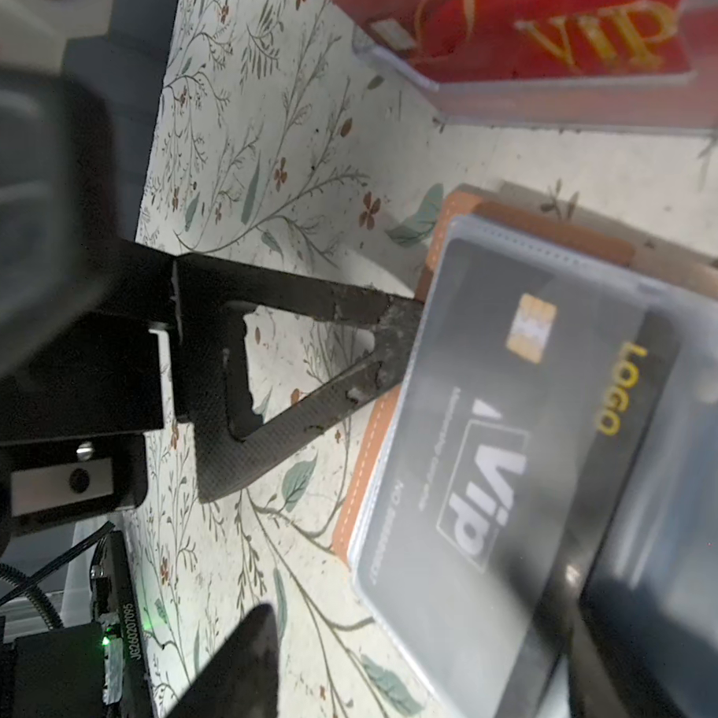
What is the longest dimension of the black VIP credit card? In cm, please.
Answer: 8.6
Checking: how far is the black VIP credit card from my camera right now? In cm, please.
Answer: 10.0
